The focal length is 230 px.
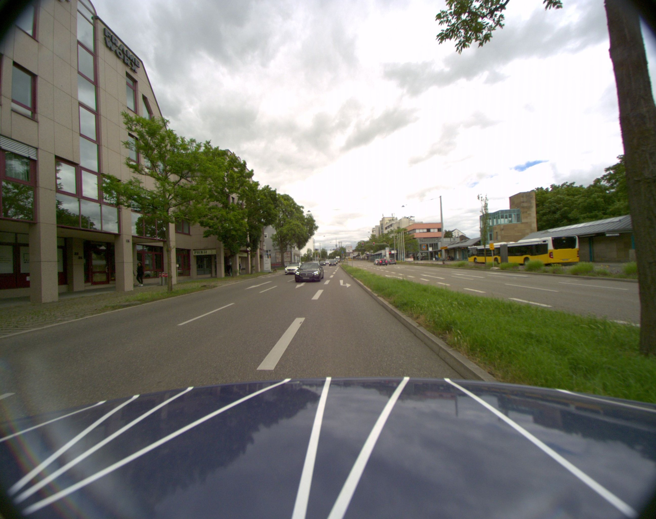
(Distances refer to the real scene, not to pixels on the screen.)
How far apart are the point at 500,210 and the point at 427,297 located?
43.6 metres

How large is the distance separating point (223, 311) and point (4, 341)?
470cm

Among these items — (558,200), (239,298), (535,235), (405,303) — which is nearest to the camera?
(405,303)

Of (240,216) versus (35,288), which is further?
(240,216)

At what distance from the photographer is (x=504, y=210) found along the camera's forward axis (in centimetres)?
3988

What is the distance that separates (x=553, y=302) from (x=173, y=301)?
14.9 m

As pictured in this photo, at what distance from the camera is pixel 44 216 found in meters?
10.2

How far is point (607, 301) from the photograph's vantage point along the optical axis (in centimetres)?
798

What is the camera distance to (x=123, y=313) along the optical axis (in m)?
8.08

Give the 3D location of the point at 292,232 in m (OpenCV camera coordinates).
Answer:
(-6.60, -5.27, 41.27)

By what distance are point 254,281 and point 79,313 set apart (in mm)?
11715

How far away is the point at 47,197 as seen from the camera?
33.7ft

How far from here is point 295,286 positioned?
15009 mm

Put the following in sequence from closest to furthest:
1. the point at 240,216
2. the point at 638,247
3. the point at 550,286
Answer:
the point at 638,247
the point at 550,286
the point at 240,216

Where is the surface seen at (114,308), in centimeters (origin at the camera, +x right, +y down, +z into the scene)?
(-784, 168, 842)

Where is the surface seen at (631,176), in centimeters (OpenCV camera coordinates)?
(359, -102, 274)

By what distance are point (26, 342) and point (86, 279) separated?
533 inches

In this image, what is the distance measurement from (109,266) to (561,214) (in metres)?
73.1

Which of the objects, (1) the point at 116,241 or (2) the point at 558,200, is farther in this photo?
(2) the point at 558,200

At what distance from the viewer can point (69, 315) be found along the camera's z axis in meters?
8.06

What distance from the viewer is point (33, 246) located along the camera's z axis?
40.9 ft

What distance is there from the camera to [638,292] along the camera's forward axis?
270 centimetres

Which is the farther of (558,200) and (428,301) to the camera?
(558,200)
